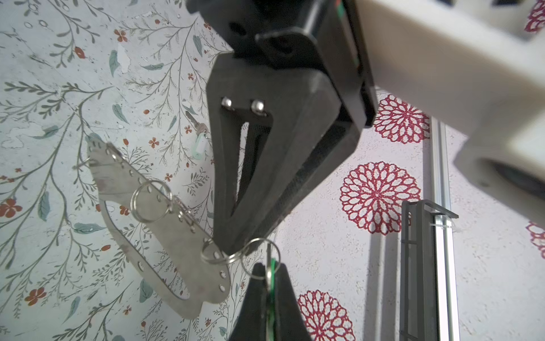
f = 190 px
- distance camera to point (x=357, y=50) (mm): 74
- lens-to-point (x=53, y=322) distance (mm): 206
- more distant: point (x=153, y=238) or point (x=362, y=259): point (x=362, y=259)
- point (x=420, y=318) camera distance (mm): 333
